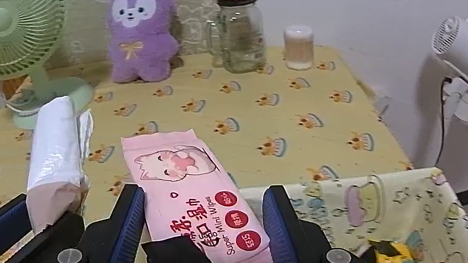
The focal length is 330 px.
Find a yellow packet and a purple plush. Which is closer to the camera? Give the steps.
Yellow packet: pixel (393, 258), depth ≈ 19.8 cm
Purple plush: pixel (141, 34), depth ≈ 58.6 cm
Comparison: 19.8 < 58.6
Closer: yellow packet
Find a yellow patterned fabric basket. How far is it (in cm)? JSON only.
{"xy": [393, 197], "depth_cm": 20.9}
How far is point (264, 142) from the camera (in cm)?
41.8
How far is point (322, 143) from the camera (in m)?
0.399
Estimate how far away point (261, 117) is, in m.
0.470
